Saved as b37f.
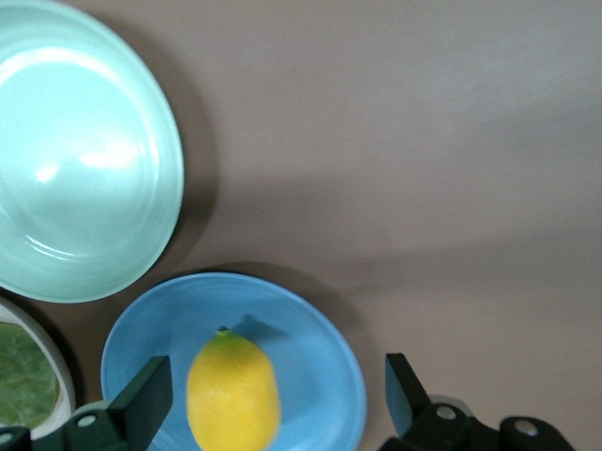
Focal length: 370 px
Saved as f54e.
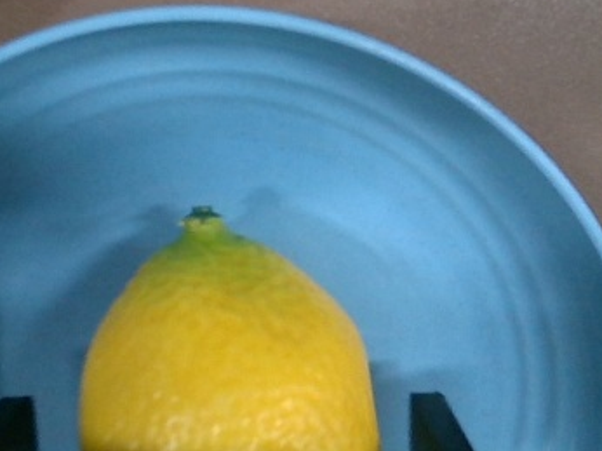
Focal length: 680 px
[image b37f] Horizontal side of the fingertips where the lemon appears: left
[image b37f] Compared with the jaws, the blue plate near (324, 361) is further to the right in the image.
